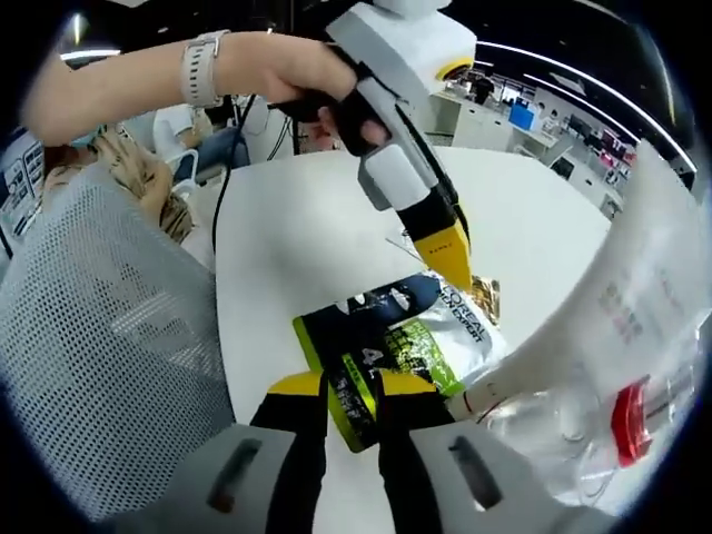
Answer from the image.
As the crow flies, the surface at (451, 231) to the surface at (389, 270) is four inches.
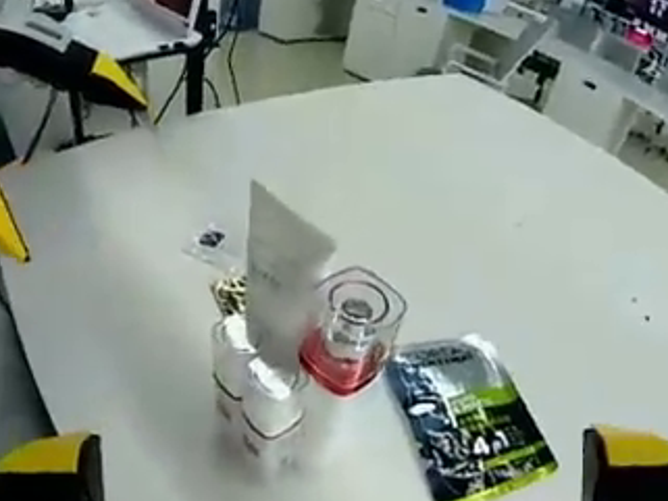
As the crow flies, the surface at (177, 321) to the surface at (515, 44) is eighty-nine inches.
